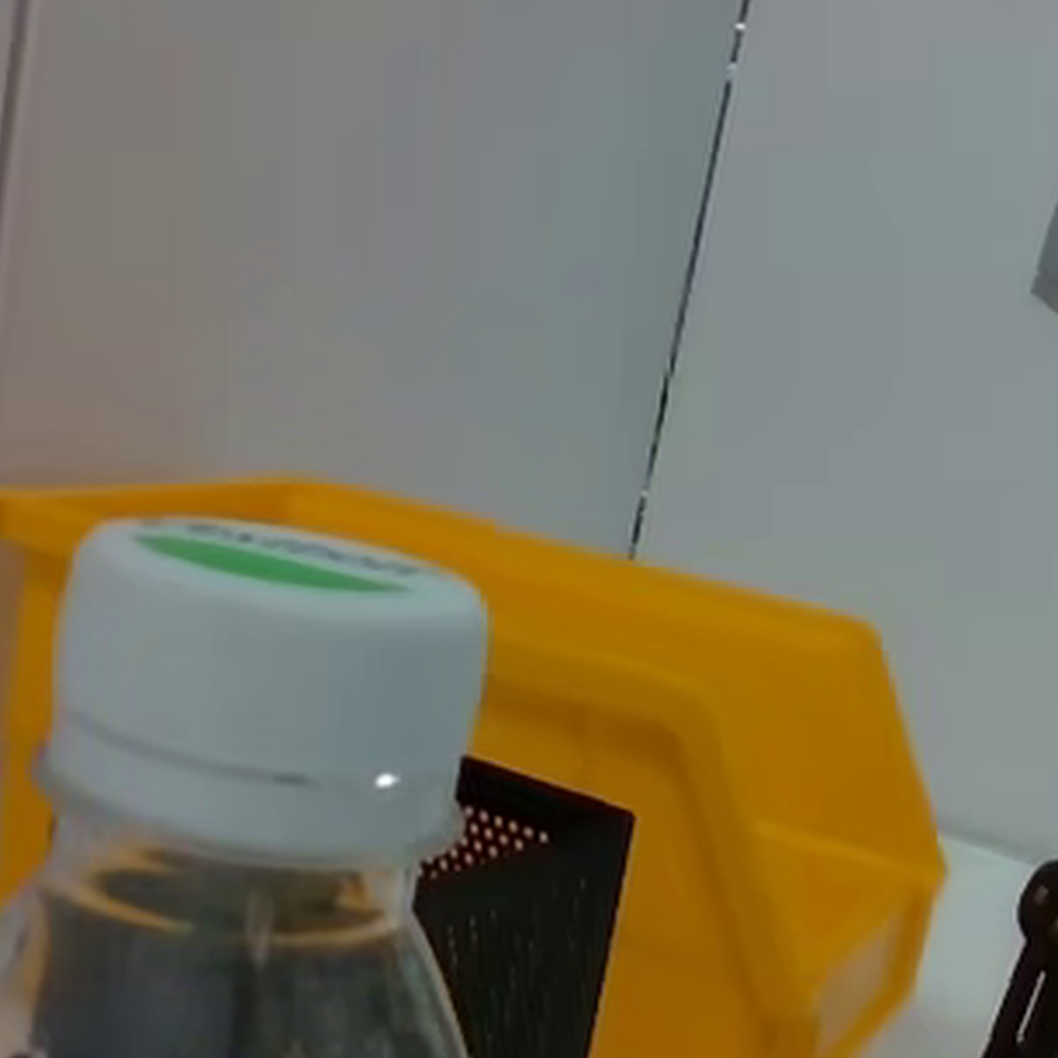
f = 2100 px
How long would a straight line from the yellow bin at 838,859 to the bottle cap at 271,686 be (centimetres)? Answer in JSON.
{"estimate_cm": 42.1}
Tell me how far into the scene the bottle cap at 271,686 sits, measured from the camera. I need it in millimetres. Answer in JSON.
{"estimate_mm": 146}
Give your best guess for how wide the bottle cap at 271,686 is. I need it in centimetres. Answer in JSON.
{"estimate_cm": 3.0}
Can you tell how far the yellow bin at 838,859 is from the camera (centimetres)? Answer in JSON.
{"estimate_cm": 55.4}
